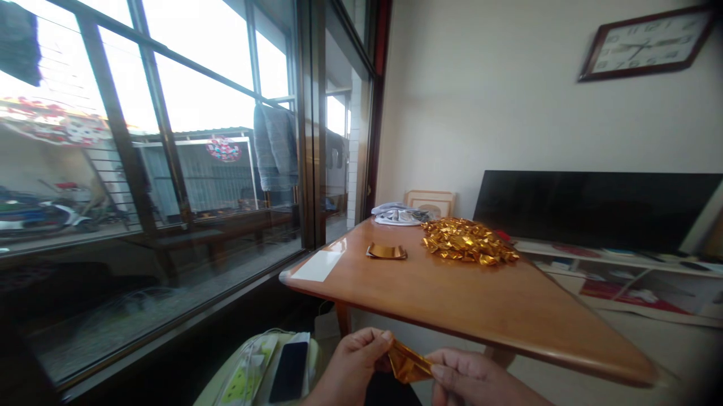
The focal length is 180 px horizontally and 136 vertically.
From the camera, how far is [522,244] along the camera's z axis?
4.892 ft

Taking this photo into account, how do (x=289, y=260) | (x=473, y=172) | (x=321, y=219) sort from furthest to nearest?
(x=473, y=172)
(x=321, y=219)
(x=289, y=260)

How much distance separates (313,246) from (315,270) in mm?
230

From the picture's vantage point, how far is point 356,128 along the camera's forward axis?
5.544ft

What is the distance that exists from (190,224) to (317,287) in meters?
1.911

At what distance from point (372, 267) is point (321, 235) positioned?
0.597 m

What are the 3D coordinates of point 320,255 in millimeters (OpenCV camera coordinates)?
(-268, 397, 1135)

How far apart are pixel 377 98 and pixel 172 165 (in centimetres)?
189.8

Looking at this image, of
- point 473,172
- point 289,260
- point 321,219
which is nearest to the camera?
point 289,260

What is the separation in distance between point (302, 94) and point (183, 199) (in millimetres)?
1712

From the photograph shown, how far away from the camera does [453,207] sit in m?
1.853

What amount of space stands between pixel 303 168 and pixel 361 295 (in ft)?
2.753

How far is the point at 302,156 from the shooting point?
952 millimetres

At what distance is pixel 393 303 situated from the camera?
0.440m

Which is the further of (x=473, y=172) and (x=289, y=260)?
(x=473, y=172)

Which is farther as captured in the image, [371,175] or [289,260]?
[371,175]

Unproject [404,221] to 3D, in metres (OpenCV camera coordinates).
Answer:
(0.278, 0.118, 1.224)

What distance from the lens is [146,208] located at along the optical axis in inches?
57.81

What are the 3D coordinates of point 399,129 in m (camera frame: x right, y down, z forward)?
(0.377, -1.094, 1.883)

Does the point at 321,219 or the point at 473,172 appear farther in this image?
the point at 473,172

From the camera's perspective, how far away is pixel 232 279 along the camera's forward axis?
1.687 meters

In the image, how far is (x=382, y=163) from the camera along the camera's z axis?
1871 mm

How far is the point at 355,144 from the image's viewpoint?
1.749 meters
